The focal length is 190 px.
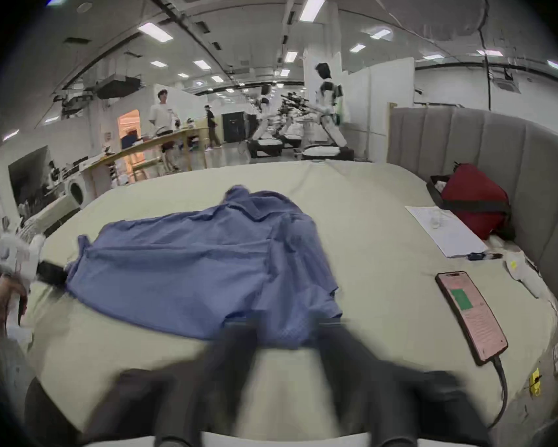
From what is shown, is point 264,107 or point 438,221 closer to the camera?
point 438,221

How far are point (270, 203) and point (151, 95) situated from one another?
7.632 m

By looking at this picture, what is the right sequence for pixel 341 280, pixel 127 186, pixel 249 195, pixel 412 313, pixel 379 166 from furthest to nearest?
pixel 127 186 > pixel 379 166 > pixel 249 195 > pixel 341 280 > pixel 412 313

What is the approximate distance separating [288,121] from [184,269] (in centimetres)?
488.3

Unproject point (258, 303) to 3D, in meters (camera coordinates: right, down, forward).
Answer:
(-0.025, 0.094, 0.206)

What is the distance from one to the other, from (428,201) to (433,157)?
0.268m

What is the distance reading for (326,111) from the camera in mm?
1980

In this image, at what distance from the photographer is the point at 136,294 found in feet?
0.748

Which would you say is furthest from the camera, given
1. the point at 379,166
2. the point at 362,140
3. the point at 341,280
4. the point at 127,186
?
the point at 362,140

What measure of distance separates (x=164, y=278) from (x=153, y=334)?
0.096 metres

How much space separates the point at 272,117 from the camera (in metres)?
3.289

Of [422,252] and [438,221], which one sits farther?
[438,221]

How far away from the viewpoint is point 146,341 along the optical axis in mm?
166

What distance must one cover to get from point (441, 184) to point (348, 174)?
0.366m

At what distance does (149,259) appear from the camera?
0.275m

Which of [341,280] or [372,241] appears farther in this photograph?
[372,241]

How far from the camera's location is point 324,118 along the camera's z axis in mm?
2146

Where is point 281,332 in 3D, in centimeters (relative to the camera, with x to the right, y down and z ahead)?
(0.1, 11.6, 17.5)

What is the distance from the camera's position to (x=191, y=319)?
197mm

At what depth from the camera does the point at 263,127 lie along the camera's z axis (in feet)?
11.295

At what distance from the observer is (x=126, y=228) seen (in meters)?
0.414

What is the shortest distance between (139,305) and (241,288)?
0.169 meters

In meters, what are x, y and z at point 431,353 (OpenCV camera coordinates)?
(0.172, 0.145, 0.126)
